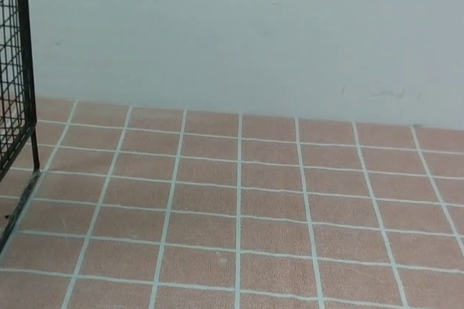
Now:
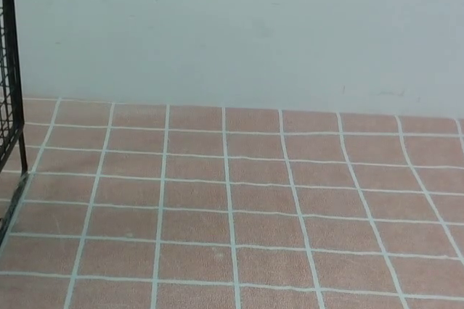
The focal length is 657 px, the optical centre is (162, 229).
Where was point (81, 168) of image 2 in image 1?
[93, 168]
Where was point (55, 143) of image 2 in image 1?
[70, 143]
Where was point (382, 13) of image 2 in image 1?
[405, 19]
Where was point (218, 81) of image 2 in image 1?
[236, 85]
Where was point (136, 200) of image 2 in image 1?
[144, 202]
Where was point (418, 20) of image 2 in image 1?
[442, 27]
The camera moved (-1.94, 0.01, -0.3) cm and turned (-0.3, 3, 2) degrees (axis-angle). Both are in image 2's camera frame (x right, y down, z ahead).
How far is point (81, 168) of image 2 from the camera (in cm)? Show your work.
Same point in image 1: (93, 168)
Lens distortion: small
Without the rotation = (93, 168) rotated by (0.3, -3, -2) degrees = (56, 167)
Disparity in x = 56 − 81 = -25 px
Pixels from centre = 56 − 162 = -106 px
Depth = (focal length × move right − pixels from centre × move ahead) / disparity = (657 × (-1.94) − (-106) × (-0.3)) / (-25) = (-1274.58 − 31.8) / (-25) = -1306.38 / (-25) = 52.3 cm
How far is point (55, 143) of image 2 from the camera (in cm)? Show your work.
Same point in image 1: (70, 143)
Lens distortion: small
Without the rotation = (70, 143) rotated by (0.3, -3, -2) degrees = (32, 143)
Disparity in x = 32 − 55 = -23 px
Pixels from centre = 32 − 162 = -130 px
Depth = (focal length × move right − pixels from centre × move ahead) / disparity = (657 × (-1.94) − (-130) × (-0.3)) / (-23) = (-1274.58 − 39) / (-23) = -1313.58 / (-23) = 57.1 cm
